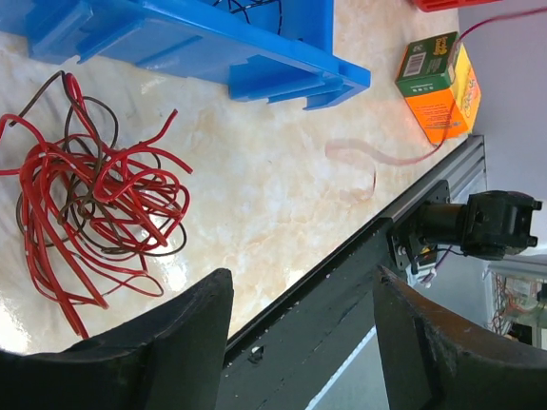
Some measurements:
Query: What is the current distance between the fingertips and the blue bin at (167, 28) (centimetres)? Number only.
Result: 12.0
